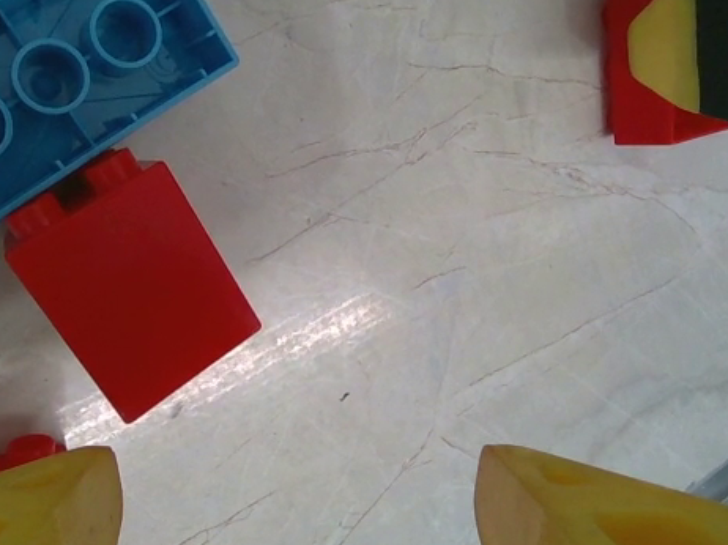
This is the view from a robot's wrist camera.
**Question:** Where should a robot be, left or right of the upturned blue brick near x=26, y=95, to pull it away from the side edge of the picture it's nearest? Format: JSON
**Answer:** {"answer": "right"}

**Question:** Turn the image a quarter turn anticlockwise: which of the red block near x=131, y=282 or the upturned blue brick near x=26, y=95 is then nearer the left-hand edge? Format: JSON
**Answer:** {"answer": "the upturned blue brick"}

**Question:** If you convert top-origin pixel y to y-up coordinates using y' = height - y, which has the smaller y', the upturned blue brick near x=26, y=95 or the red block near x=131, y=282? Format: JSON
**Answer:** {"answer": "the red block"}

